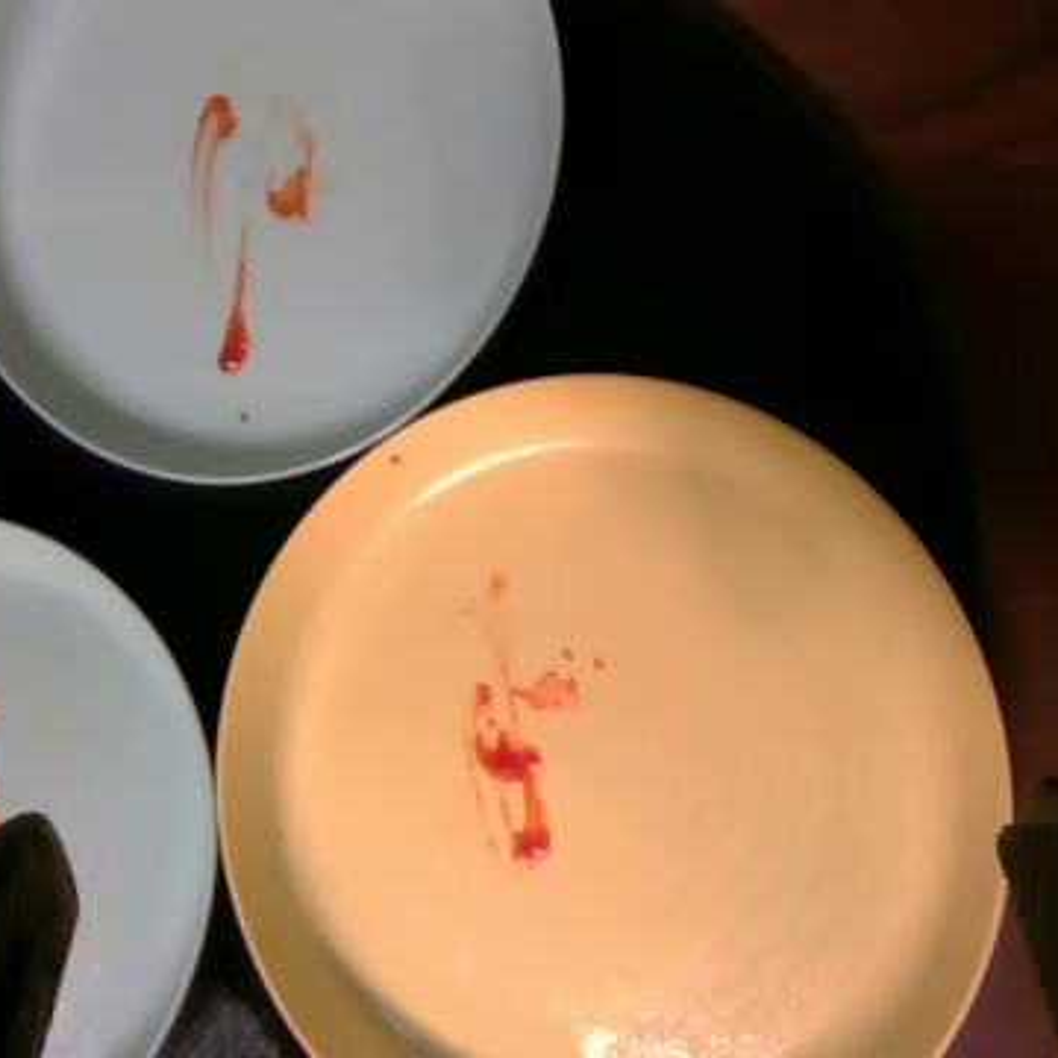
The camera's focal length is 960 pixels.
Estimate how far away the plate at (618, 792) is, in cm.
22.8
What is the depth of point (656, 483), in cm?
23.6
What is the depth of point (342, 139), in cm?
25.9
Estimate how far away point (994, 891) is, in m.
0.190
